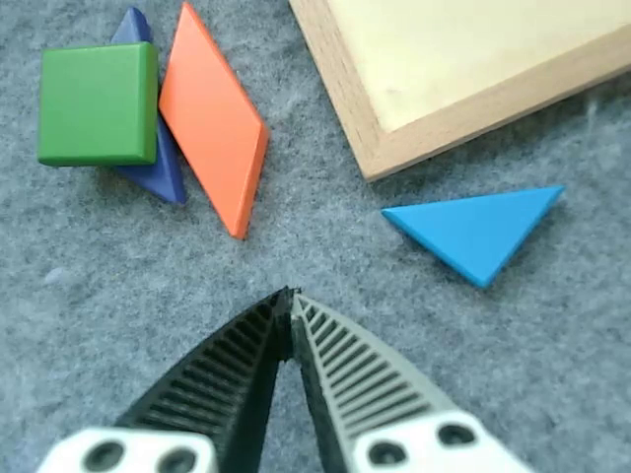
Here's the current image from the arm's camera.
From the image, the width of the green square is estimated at 3.5 centimetres.
